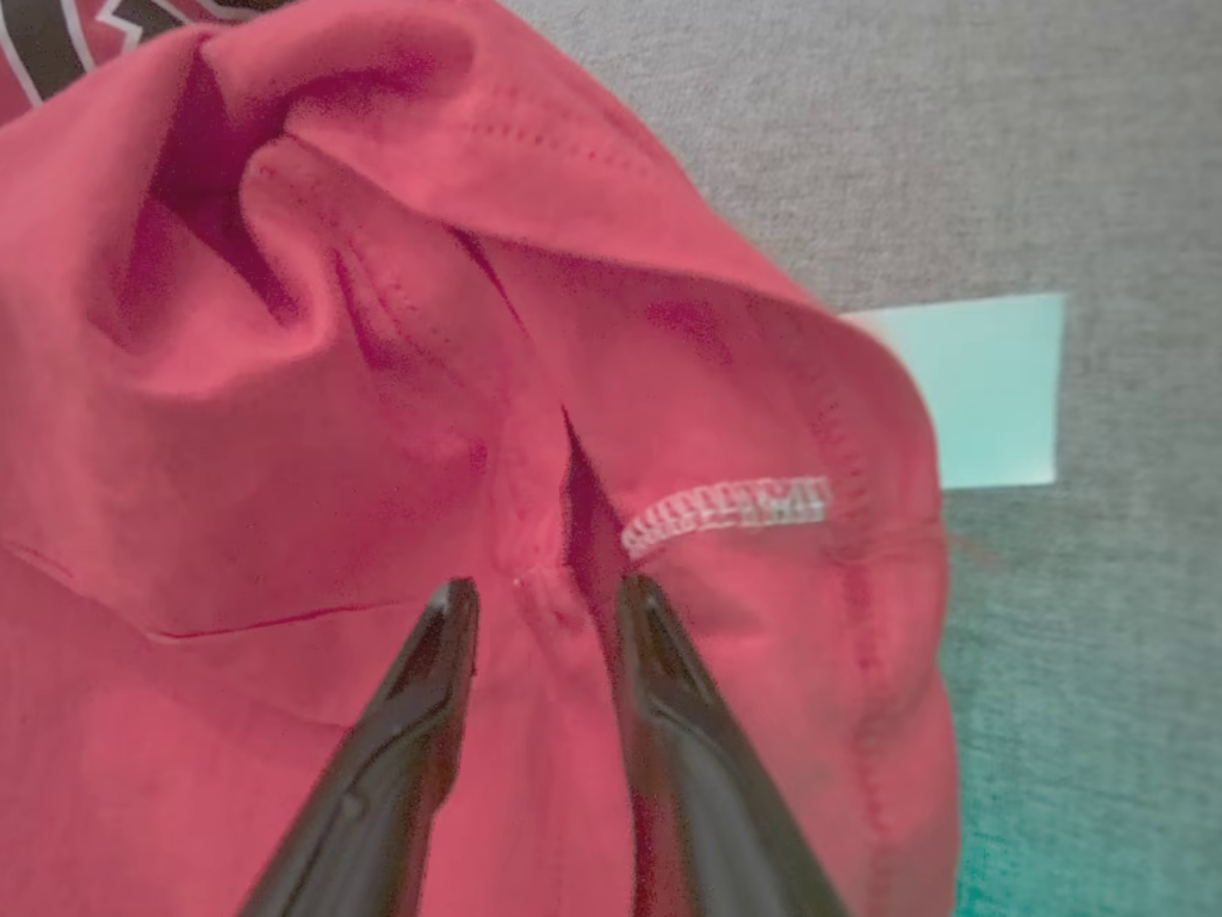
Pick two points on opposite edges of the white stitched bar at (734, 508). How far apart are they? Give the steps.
Real span ≈ 3.1 cm
Endpoints: (624, 530), (829, 490)
Span in pixels = √((829 - 624)² + (530 - 490)²) = 209 px
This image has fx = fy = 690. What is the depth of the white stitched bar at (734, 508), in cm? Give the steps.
Distance from the camera = focal length × real span / span in pixels = 690 × 3.1 / 209 = 10.2 cm
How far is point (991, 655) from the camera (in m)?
0.097
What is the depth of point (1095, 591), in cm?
9.4
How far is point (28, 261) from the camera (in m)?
0.109
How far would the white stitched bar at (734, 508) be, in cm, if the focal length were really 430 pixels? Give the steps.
Distance from the camera = focal length × real span / span in pixels = 430 × 3.1 / 209 = 6.4 cm
